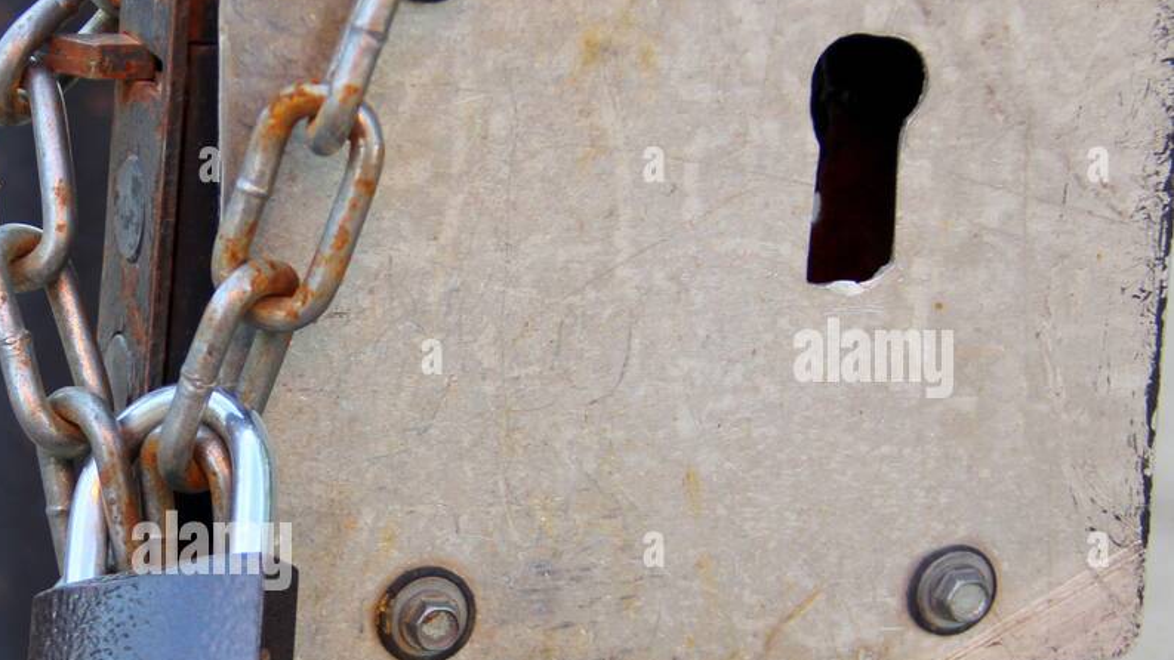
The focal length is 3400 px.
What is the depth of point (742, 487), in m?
0.674
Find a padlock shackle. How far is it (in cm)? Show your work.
Location: (243, 484)
Edges: (70, 526), (270, 446)
Span in pixels = √((270 − 70)² + (526 − 446)²) = 215 px
Actual span ≈ 3.9 cm
Depth = focal length × actual span ÷ span in pixels = 3400 × 3.9 ÷ 215 = 61.7 cm
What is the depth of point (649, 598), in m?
0.675
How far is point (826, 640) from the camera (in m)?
0.687
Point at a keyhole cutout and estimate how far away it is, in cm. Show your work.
Location: (859, 151)
Edges: (844, 281), (874, 36)
Span in pixels = √((874 − 844)² + (281 − 36)²) = 247 px
Actual span ≈ 4.9 cm
Depth = focal length × actual span ÷ span in pixels = 3400 × 4.9 ÷ 247 = 67.4 cm
